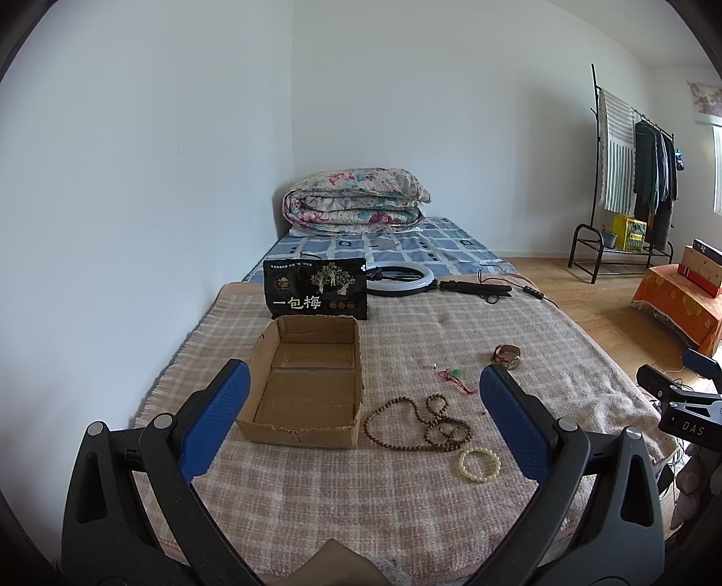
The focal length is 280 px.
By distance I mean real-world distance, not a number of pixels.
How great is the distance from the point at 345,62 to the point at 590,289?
2.285 metres

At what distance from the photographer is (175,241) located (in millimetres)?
536

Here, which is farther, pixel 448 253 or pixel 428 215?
pixel 428 215

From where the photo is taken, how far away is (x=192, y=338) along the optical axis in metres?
0.552

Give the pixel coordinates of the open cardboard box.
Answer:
(307, 383)

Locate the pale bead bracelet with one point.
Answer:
[479, 464]

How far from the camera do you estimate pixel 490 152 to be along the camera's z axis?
1691 mm

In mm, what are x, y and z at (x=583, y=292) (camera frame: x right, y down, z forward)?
(1469, 57, 1414)

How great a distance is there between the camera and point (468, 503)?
0.242 meters

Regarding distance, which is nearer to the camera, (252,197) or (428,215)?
(252,197)

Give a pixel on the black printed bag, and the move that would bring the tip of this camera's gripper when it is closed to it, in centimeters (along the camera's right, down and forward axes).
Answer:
[316, 295], offset (-10.3, -0.8, 49.8)

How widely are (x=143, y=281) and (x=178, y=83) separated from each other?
0.476 m

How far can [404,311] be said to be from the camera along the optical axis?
67.7cm

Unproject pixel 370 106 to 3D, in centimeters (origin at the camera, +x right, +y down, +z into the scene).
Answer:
(5.9, -117.5, 157.0)

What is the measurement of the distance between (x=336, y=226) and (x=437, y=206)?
0.849 metres

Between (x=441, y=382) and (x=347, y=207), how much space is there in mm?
1096

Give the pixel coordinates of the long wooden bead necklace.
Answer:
[420,422]

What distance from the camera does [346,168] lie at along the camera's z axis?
5.715ft

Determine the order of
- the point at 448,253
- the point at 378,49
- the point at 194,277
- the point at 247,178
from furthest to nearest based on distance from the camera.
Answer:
the point at 378,49
the point at 448,253
the point at 247,178
the point at 194,277

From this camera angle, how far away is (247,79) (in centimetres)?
81.6

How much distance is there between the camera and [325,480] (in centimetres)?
29.0
